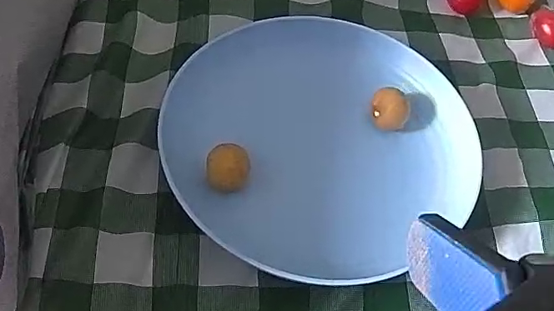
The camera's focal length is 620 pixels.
Question: Distance of the light blue plate from the lens?
Answer: 13.6 in

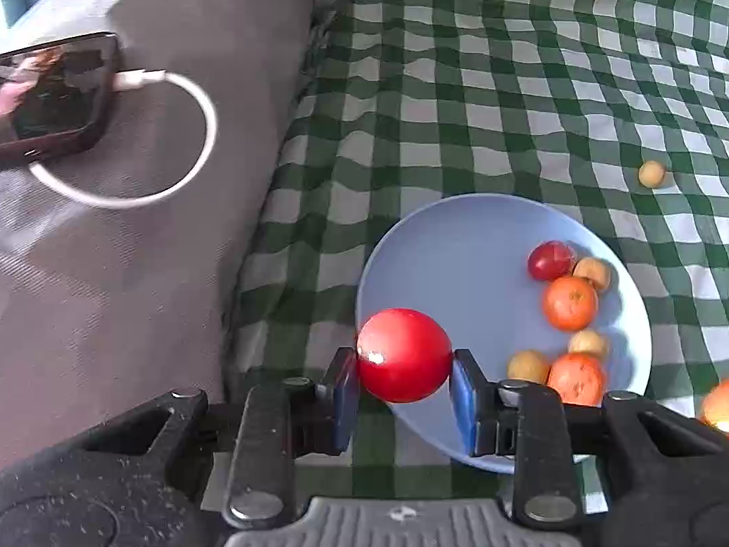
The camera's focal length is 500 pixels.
Question: Distance of the phone from the lens?
Answer: 6.6 in

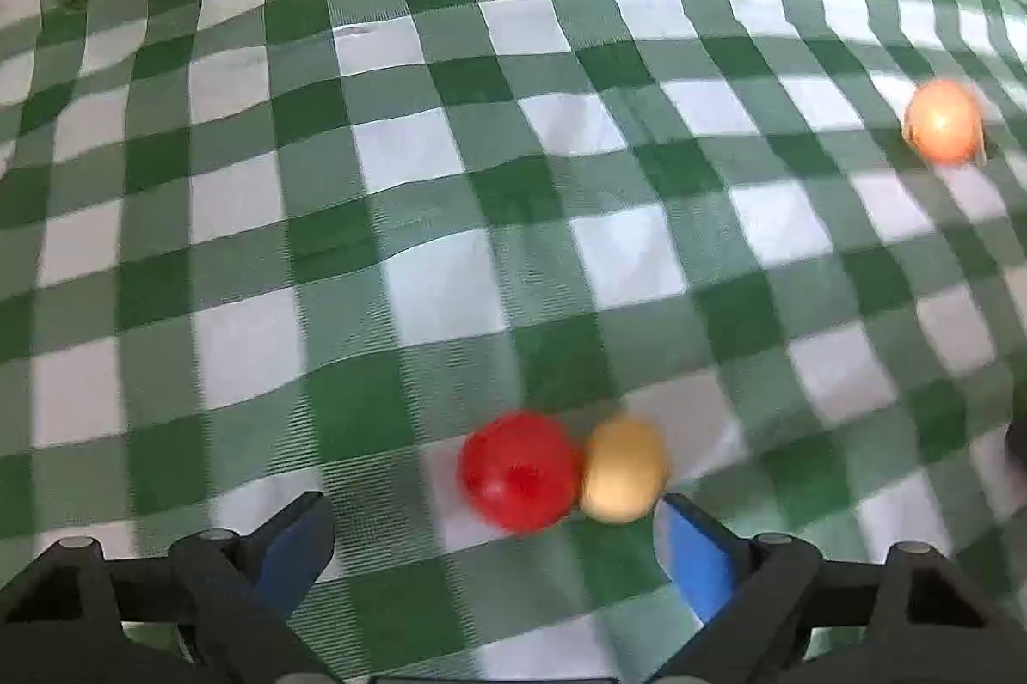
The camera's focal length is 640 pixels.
Question: Distance of the red round fruit at column 517, row 467 from the lens?
Answer: 5.9 in

